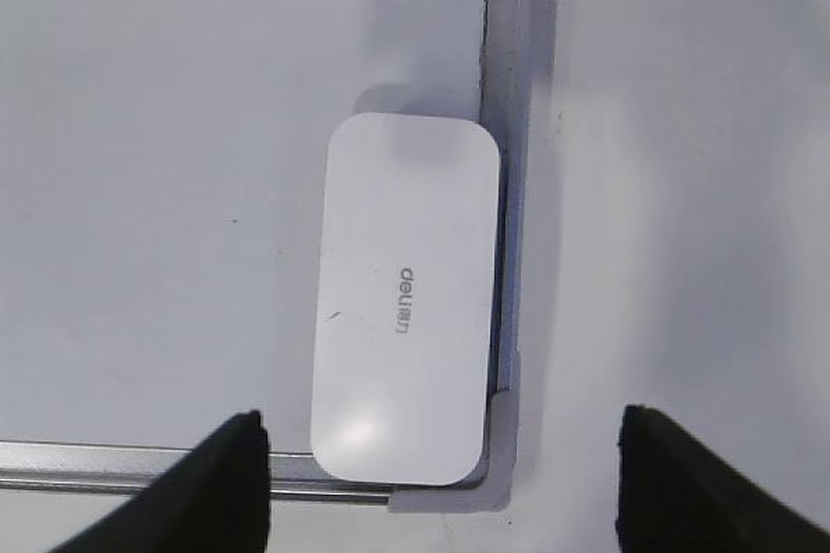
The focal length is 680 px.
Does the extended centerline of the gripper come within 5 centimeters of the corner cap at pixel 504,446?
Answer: no
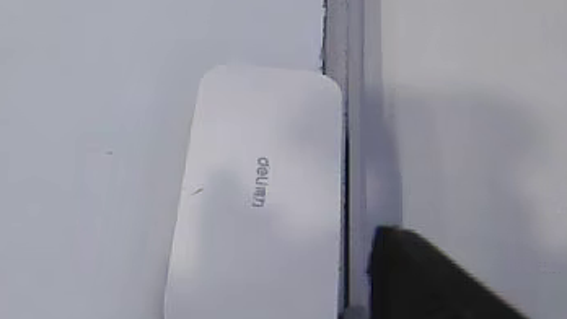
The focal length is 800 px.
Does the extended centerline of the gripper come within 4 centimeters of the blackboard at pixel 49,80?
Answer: no
